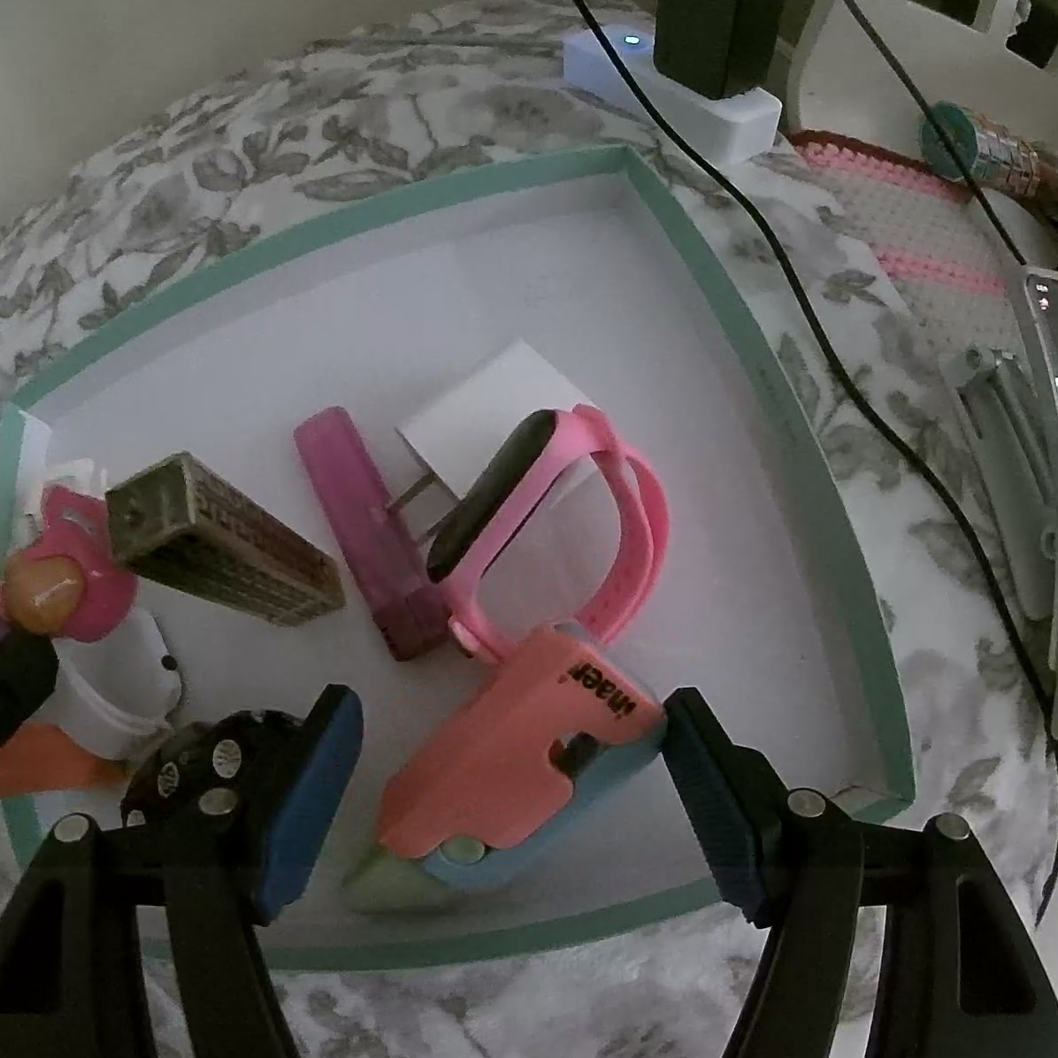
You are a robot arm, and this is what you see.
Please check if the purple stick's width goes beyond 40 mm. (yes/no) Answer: no
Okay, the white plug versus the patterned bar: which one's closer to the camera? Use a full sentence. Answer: Depth-wise, of the white plug and the patterned bar, the nearer is the patterned bar.
